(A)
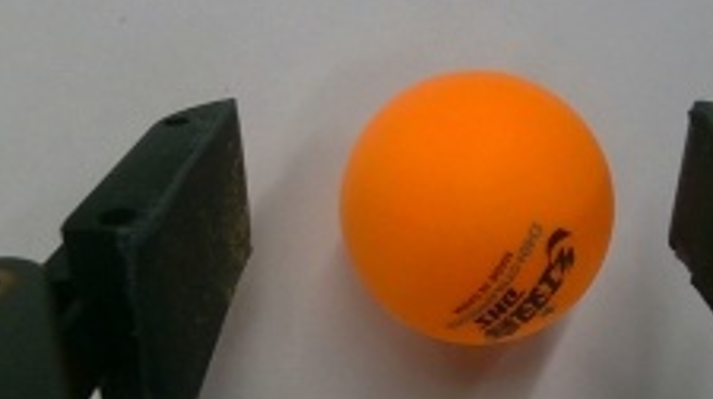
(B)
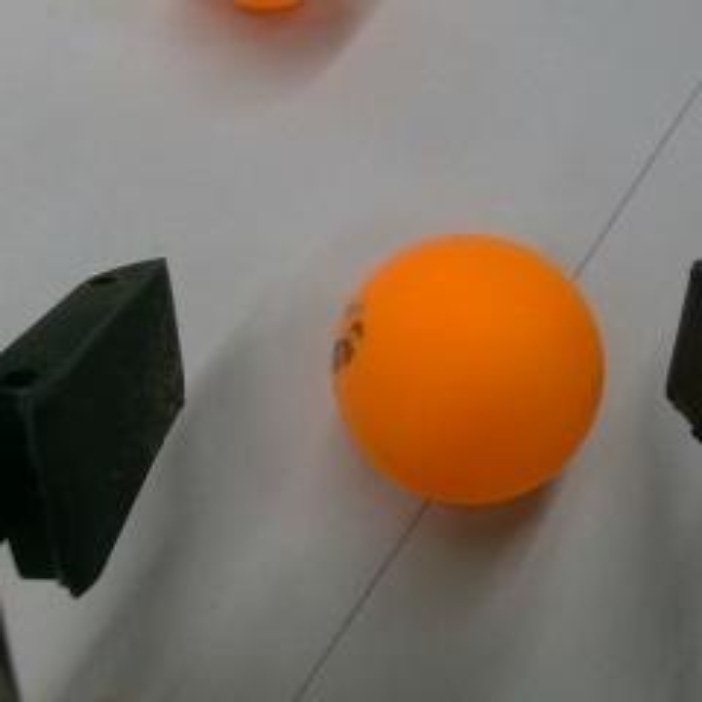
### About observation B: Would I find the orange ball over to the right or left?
right

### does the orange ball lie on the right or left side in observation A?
right

